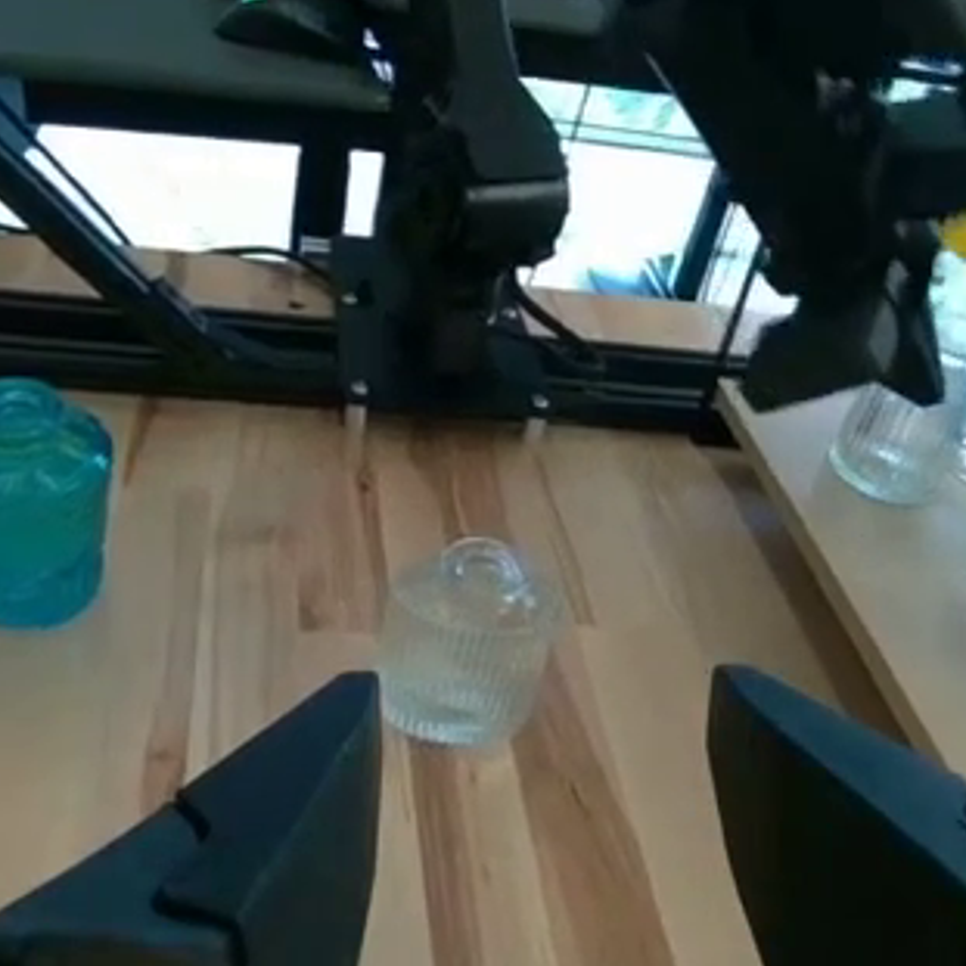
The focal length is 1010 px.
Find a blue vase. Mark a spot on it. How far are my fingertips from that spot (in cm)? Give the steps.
Where the fingertips would meet: at (553, 711), depth ≈ 10.9 cm
Blue vase: at (17, 455), depth ≈ 38.2 cm
Forward = object depth − fingertip depth = 38.2 − 10.9 = 27.3 cm
Right of the fingertips ≈ -17.8 cm
Down from the fingertips ≈ -5.1 cm
Distance = √(forward² + right² + down²) = √(27.3² + (-17.8)² + (-5.1)²) = 33.0 cm
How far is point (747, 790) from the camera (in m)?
0.092
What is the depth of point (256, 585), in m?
0.473
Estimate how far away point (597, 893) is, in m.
0.379
